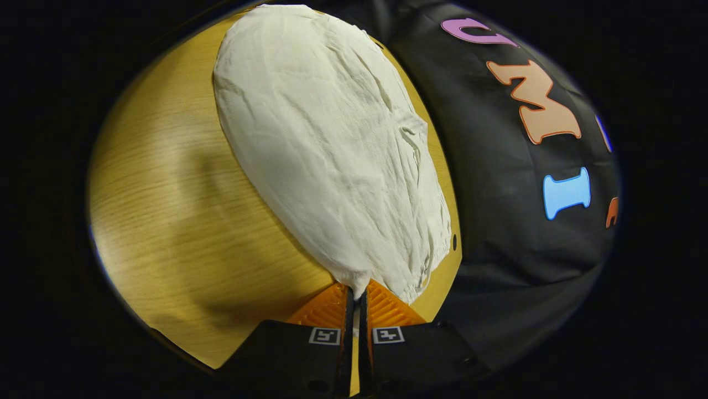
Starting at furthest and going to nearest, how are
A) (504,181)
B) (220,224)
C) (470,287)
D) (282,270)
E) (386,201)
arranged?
(470,287) → (504,181) → (386,201) → (282,270) → (220,224)

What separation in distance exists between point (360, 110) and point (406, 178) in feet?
0.332

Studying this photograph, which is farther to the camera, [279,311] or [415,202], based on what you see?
[415,202]

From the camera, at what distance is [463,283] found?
618 millimetres

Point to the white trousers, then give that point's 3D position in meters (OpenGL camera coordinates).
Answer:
(332, 149), at (-0.017, 0.047, -0.130)

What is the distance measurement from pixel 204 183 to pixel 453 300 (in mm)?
821

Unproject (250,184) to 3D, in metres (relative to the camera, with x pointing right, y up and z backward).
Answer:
(-0.062, 0.013, -0.092)

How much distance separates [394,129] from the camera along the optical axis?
19.2 centimetres

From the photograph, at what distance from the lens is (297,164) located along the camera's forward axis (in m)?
0.105

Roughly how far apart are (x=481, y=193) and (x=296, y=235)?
2.112ft

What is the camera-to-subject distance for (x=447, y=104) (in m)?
0.502

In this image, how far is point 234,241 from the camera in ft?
0.267

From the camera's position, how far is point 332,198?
0.406ft

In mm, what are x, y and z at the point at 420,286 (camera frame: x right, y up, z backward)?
(89, -127, -207)

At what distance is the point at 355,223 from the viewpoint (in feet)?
0.459

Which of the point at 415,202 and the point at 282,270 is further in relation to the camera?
the point at 415,202

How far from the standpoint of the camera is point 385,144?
181 mm

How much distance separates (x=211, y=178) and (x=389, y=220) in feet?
0.508
